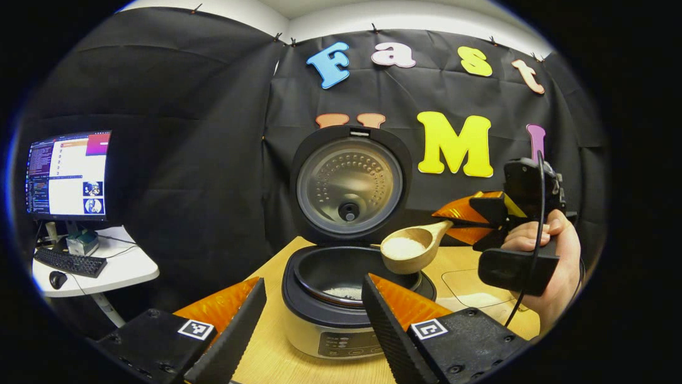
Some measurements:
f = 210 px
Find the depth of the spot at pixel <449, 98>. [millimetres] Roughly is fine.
720 millimeters.

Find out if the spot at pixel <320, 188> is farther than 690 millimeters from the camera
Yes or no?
No.

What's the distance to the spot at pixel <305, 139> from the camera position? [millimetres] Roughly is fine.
335 millimeters.

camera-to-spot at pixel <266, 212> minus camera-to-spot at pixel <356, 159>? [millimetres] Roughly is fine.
636 millimeters.

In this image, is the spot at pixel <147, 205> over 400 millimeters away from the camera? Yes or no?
Yes.

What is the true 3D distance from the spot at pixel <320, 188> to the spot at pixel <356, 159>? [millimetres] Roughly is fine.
94 millimeters.

